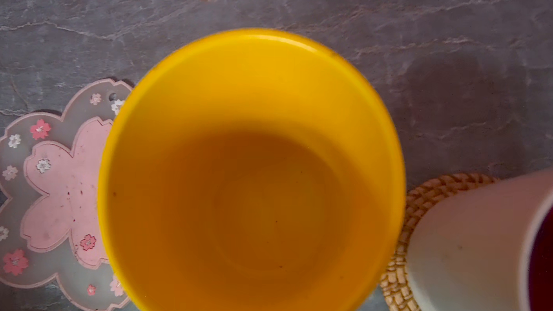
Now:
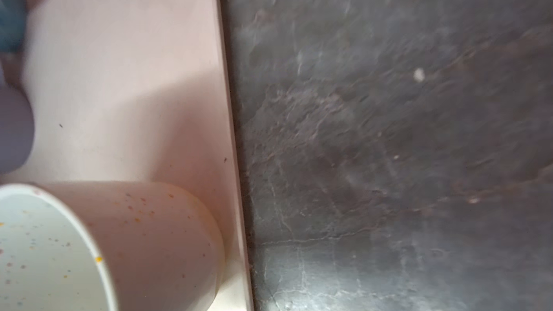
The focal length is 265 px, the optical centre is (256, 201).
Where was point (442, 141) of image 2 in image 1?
out of view
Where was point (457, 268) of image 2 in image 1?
out of view
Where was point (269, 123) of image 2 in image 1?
out of view
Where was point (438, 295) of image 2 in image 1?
out of view
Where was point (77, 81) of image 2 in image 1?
out of view
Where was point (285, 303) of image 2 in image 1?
out of view
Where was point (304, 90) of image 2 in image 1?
out of view
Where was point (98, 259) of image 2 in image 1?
out of view
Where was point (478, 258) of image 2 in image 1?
out of view
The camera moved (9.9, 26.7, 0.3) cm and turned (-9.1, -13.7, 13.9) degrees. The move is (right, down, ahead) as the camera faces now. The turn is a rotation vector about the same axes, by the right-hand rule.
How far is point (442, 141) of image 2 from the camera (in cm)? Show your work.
Same point in image 1: out of view, so can't triangulate
Estimated depth ≈ 13.6 cm
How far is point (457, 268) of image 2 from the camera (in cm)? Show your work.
Same point in image 1: out of view, so can't triangulate
Estimated depth ≈ 13.7 cm
